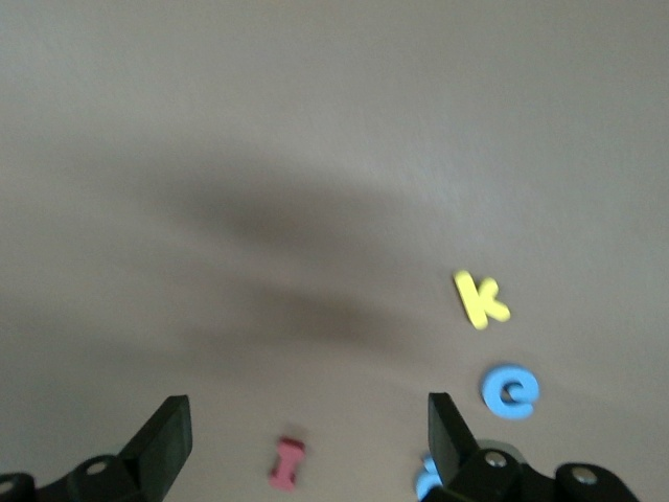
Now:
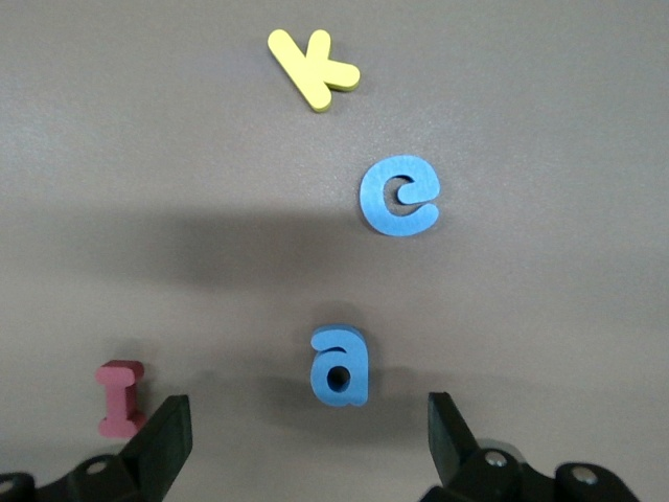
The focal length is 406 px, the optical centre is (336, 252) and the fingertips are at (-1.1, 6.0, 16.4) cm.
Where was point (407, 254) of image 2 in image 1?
[502, 426]
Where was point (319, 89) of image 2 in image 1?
[480, 314]
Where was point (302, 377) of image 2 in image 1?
[407, 478]
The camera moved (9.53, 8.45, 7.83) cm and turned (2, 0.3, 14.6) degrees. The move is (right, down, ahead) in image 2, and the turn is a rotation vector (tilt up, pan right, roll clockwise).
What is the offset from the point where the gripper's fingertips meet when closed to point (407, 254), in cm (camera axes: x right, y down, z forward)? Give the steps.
Same point in image 1: (502, 426)
Lens distortion: small
Corrected for the turn = (502, 426) rotated by (-2, -0.3, -14.6) degrees = (543, 394)
Parallax in y = 394 − 254 = 140 px
Pixels from centre = 394 − 252 = 142 px
Depth = (focal length × move down − pixels from centre × move ahead) / parallax = (406 × 8.45 − 142 × 7.83) / 140 = (3430.7 − 1111.86) / 140 = 2318.84 / 140 = 16.6 cm
Right of the camera = (x − centre x) × depth / focal length = (407 − 336) × 16.6 / 406 = 2.9 cm
Down from the camera = (y − centre y) × depth / focal length = (254 − 252) × 16.6 / 406 = 0.1 cm
From the fingertips = (right, down, depth) − fingertips = (2.9, 0.1, 16.6) − (-1.1, 6.0, 16.4) = (4.0, -5.9, 0.2) cm
Between the fingers? no
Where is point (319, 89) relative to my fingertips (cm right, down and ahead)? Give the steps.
Same point in image 1: (480, 314)
Lens distortion: small
Corrected for the turn = (480, 314) rotated by (-2, -0.3, -14.6) degrees = (491, 290)
Parallax in y = 290 − 89 = 201 px
Pixels from centre = 290 − 252 = 38 px
Depth = (focal length × move down − pixels from centre × move ahead) / parallax = (406 × 8.45 − 38 × 7.83) / 201 = (3430.7 − 297.54) / 201 = 3133.16 / 201 = 15.6 cm
Right of the camera = (x − centre x) × depth / focal length = (319 − 336) × 15.6 / 406 = -0.7 cm
Down from the camera = (y − centre y) × depth / focal length = (89 − 252) × 15.6 / 406 = -6.3 cm
From the fingertips = (right, down, depth) − fingertips = (-0.7, -6.3, 15.6) − (-1.1, 6.0, 16.4) = (0.4, -12.3, -0.8) cm
Between the fingers? no
